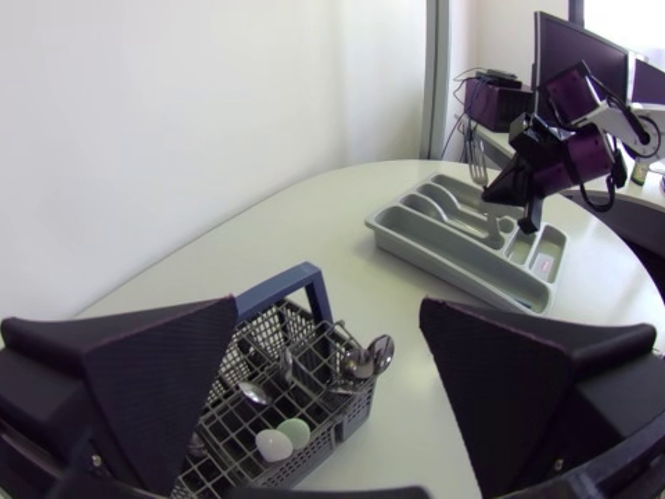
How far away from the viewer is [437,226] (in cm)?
54.8

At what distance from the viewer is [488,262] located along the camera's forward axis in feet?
1.64

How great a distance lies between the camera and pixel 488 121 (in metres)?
1.13

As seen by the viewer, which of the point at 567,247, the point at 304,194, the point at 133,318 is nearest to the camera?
the point at 133,318

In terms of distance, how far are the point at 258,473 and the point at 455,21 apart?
189.8 centimetres

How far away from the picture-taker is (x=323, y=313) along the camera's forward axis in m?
0.28

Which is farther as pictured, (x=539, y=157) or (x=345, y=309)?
(x=345, y=309)

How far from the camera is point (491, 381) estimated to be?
0.07 metres

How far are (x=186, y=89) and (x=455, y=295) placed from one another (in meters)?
0.61

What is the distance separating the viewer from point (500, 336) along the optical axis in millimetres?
62

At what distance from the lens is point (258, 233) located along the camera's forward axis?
642 millimetres

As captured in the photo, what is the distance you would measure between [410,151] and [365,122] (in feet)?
1.30

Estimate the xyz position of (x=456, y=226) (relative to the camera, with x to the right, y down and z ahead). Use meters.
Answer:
(0.247, -0.043, 0.591)

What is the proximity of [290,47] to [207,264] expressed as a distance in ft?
1.74

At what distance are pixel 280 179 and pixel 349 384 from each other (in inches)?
24.95

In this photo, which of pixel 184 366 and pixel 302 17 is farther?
pixel 302 17

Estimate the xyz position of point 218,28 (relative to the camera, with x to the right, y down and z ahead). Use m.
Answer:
(-0.227, -0.433, 0.478)

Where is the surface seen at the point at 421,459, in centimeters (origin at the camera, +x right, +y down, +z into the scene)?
(10.1, 24.0, 28.9)

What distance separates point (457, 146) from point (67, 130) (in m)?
1.53

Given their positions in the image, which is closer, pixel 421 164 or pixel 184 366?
pixel 184 366

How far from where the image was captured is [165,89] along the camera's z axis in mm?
463

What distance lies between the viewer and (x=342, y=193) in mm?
758

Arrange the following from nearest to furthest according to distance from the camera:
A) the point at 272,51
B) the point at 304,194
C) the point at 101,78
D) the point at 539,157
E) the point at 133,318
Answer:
1. the point at 133,318
2. the point at 539,157
3. the point at 101,78
4. the point at 272,51
5. the point at 304,194
